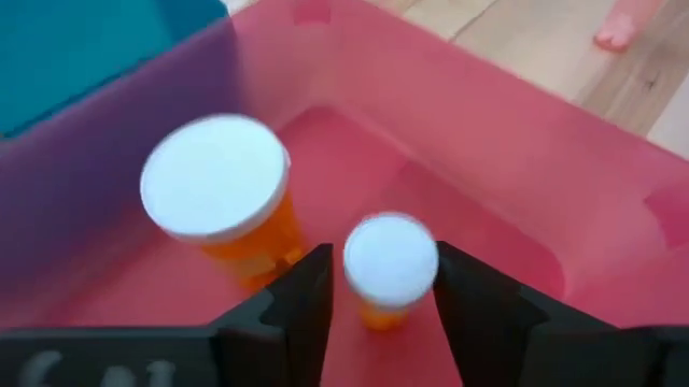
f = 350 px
(1) Which is at less depth: the pink plastic bin or the white cap @ (391,248)?
Solution: The white cap.
(2) Give your best guess for how wide the white cap @ (391,248) is. Report lengths in meters.
Solution: 0.025 metres.
